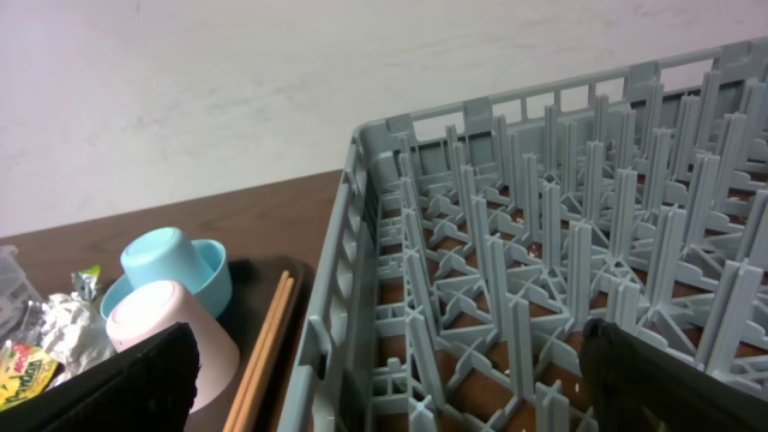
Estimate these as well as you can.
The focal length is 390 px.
[request] What distance lies between the large grey plastic dishwasher rack at (523, 223) and the tips of the gripper? I need it in mm.
[reply] About 320 millimetres.
